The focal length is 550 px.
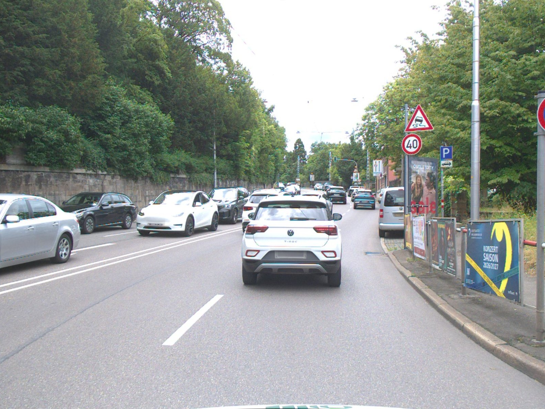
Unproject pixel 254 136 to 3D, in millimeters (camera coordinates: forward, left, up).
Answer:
(61236, 2030, 7210)

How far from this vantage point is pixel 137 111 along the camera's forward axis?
1177 inches

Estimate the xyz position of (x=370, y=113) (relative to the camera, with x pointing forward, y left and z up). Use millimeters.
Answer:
(49751, -8885, 7855)

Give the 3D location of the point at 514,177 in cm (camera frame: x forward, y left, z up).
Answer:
(1884, -835, 88)

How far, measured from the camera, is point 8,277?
33.7 feet

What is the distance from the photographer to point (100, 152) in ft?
89.6

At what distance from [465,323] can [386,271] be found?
5.06 m

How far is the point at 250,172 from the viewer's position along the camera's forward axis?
59013 mm

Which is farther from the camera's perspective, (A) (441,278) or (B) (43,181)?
(B) (43,181)

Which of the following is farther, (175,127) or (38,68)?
(175,127)

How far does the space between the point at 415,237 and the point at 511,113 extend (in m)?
7.81

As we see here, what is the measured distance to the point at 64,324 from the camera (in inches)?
265

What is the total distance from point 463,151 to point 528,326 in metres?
16.0

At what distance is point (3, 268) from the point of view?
10.3 metres

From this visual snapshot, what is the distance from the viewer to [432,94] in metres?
21.4

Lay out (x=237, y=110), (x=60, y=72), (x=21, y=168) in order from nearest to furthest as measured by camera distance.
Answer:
(x=21, y=168) < (x=60, y=72) < (x=237, y=110)

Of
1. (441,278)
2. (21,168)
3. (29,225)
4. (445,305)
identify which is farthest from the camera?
(21,168)

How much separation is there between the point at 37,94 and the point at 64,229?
12040mm

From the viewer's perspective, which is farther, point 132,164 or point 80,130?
point 132,164

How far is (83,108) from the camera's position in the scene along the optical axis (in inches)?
1181

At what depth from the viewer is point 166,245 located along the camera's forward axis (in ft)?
54.6

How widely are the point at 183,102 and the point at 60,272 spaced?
27.7 meters

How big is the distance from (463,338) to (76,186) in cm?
2253
